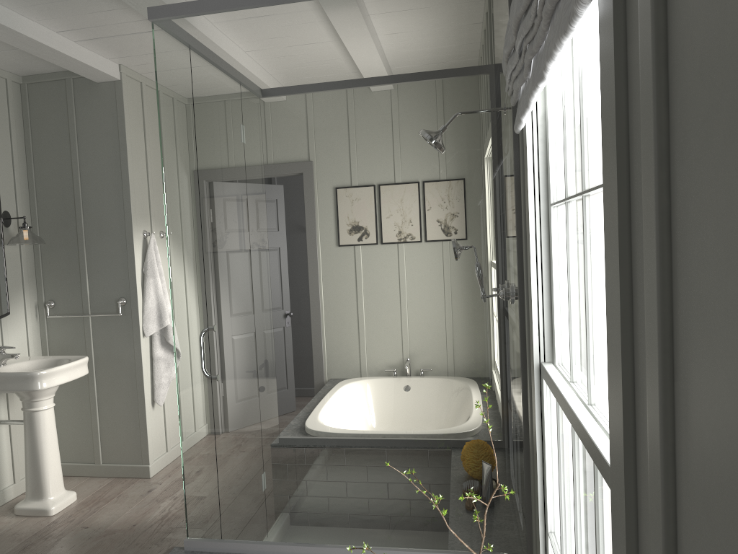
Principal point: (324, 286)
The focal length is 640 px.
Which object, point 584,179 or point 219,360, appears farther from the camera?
point 219,360

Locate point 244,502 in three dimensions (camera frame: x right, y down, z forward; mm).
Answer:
(-281, 756, 2238)

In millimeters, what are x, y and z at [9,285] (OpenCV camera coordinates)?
(-2064, -11, 4169)

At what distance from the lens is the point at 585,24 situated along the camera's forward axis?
3.87 ft

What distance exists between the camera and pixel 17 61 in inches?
158

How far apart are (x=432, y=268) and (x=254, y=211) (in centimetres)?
62

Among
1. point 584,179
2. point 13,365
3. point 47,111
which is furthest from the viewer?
point 47,111

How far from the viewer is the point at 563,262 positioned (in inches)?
60.9

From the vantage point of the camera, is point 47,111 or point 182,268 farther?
point 47,111

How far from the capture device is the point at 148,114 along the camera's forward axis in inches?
179

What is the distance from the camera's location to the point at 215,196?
2.18 metres

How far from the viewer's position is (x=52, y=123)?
14.2 feet

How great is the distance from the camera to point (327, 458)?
2163 mm

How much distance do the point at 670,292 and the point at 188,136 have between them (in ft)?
6.02

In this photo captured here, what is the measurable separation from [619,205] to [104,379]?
13.6ft

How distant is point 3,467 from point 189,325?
261cm

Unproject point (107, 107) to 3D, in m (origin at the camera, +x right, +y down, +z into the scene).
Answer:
(-1.45, -1.19, 4.25)

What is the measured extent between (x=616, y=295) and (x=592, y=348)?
0.51 m

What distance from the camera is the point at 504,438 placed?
2.04 metres

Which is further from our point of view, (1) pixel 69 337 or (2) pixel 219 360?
(1) pixel 69 337

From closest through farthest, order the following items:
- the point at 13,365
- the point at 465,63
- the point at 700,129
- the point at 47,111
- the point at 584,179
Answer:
the point at 700,129
the point at 584,179
the point at 465,63
the point at 13,365
the point at 47,111

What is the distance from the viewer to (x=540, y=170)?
1.69 m

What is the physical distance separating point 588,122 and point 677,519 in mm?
791
